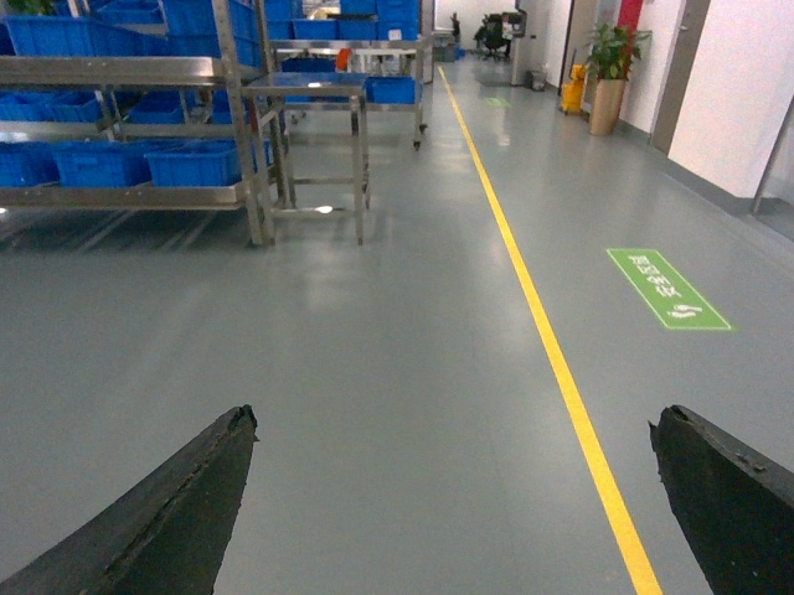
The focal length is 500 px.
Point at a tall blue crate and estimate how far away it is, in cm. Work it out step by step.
Position in the image: (205, 161)
Opposite edges: (151, 166), (239, 162)
Span in pixels = √((239 - 151)² + (166 - 162)²) = 88 px
True span ≈ 39.2 cm
Distance = focal length × true span / span in pixels = 500 × 39.2 / 88 = 222.7 cm
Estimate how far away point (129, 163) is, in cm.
238.3
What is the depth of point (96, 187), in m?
2.32
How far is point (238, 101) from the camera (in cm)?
223.0
